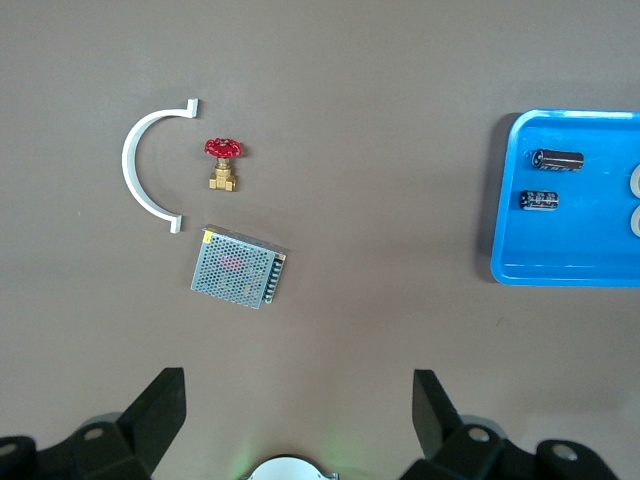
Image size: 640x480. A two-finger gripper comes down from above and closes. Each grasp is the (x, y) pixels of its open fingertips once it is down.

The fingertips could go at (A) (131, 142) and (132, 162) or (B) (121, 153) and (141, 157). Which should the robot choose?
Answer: B

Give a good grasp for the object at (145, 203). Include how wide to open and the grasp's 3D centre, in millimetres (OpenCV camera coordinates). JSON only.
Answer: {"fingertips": [[116, 155], [147, 149]], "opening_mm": 48, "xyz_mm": [-284, -136, 572]}

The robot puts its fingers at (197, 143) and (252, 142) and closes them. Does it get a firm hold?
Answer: Yes

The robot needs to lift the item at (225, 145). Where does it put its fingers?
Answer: [[200, 153], [251, 145]]

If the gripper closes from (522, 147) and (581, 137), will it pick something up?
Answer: No

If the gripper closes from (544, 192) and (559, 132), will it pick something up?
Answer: No

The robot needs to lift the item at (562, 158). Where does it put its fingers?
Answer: [[548, 175], [556, 144]]

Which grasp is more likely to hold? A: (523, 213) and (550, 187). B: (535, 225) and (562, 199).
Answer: A

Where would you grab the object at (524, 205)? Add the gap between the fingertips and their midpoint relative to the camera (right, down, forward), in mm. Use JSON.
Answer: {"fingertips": [[531, 214], [536, 183]], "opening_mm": 48, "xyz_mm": [324, -69, 593]}

